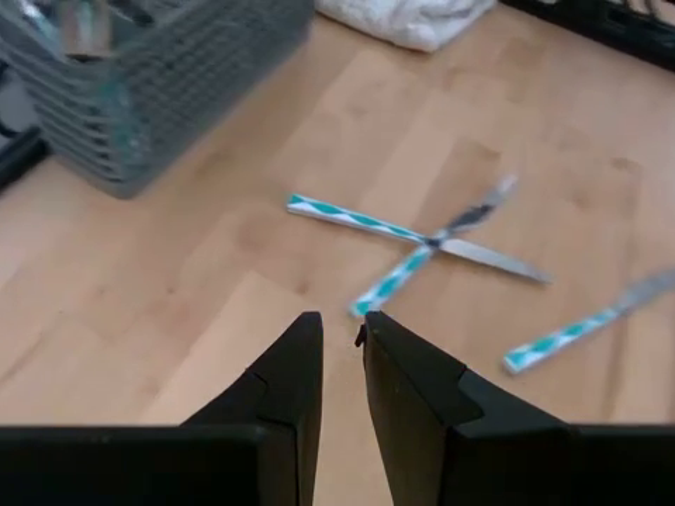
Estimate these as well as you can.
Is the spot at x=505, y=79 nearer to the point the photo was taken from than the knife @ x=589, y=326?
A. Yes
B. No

B.

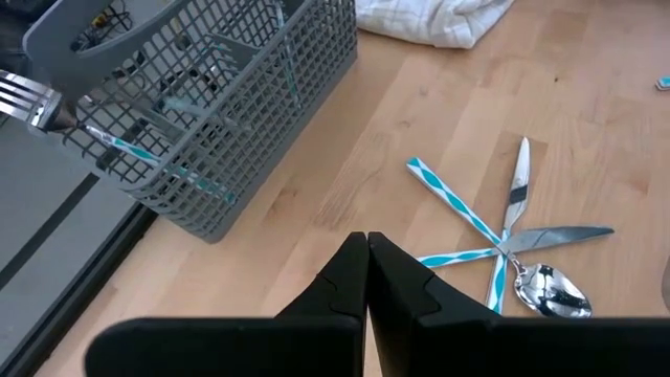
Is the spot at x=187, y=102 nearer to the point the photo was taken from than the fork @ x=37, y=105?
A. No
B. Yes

A.

